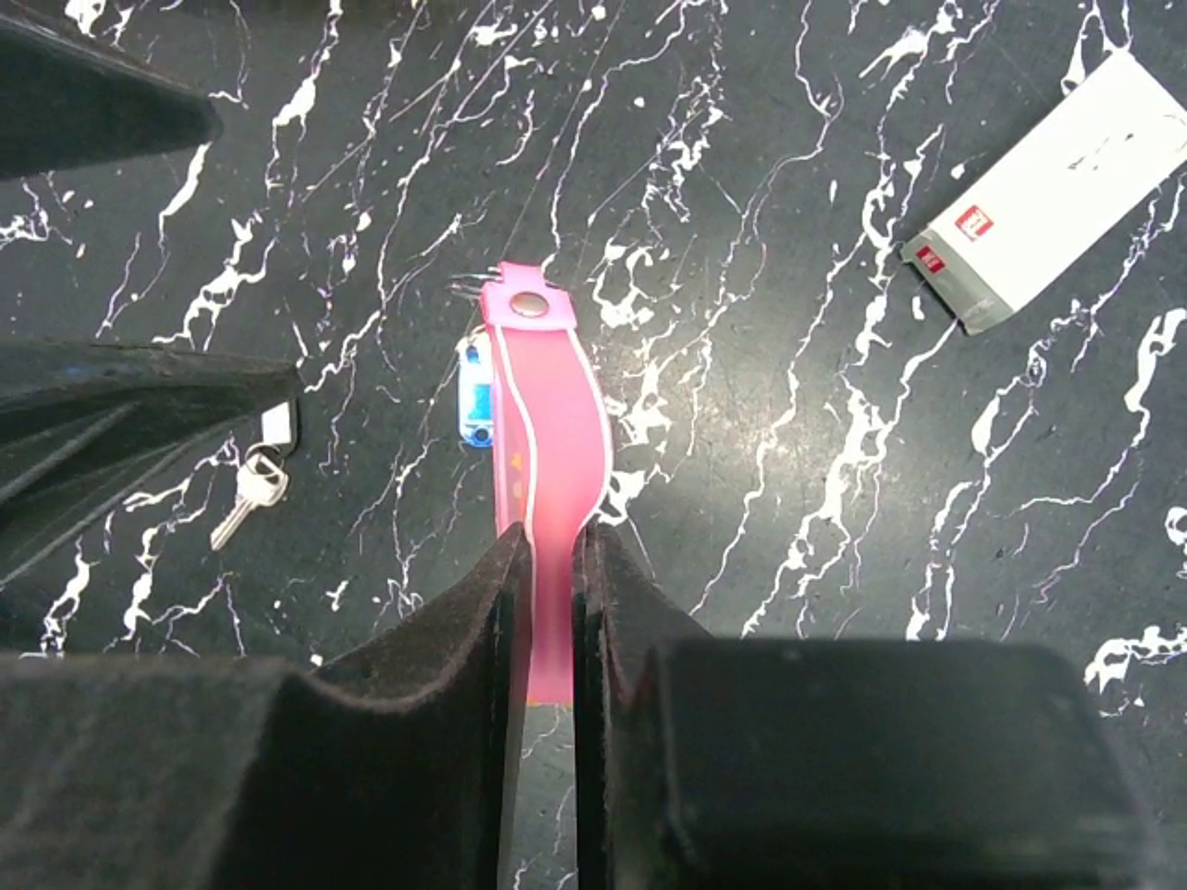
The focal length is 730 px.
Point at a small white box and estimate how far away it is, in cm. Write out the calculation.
Pixel: (1110, 139)
Endpoints: (1012, 151), (1095, 241)
Size in pixels = √((1095 - 1012)² + (241 - 151)²) = 122 px
True size ≈ 5.2 cm
Depth = focal length × true size / size in pixels = 730 × 5.2 / 122 = 31.1 cm
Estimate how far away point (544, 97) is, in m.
0.35
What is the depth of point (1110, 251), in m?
0.34
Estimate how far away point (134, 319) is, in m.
0.36
